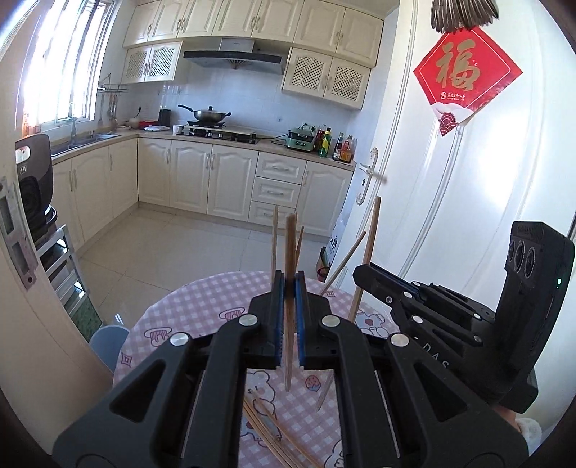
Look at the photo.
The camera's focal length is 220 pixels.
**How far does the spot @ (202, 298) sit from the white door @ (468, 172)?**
26.2 in.

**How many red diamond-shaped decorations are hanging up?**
Just one.

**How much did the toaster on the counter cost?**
I can't tell the toaster's price from the photo.

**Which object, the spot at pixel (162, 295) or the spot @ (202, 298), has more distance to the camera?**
The spot at pixel (162, 295).

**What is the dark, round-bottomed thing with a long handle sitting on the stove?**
It is a wok.

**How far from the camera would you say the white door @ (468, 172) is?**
15.7 in.

